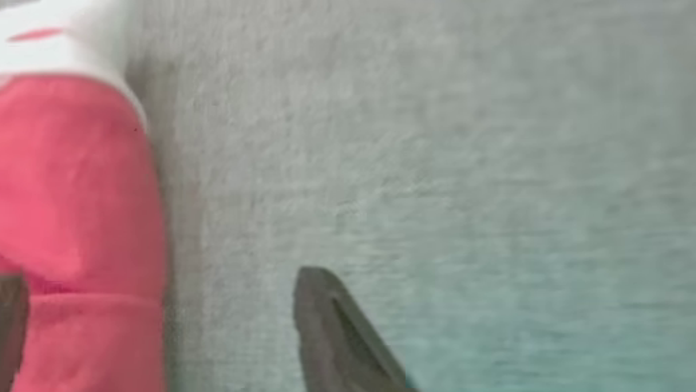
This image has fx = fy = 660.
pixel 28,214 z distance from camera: 4.1 in
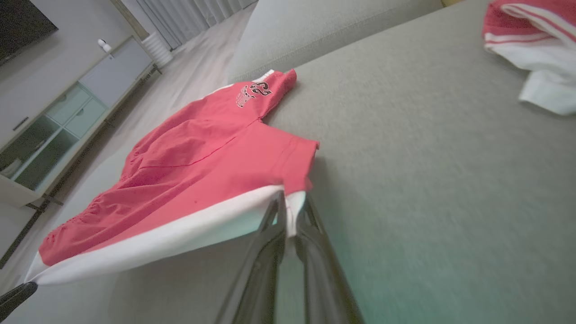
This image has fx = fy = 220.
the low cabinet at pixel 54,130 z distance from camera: 63.9 in
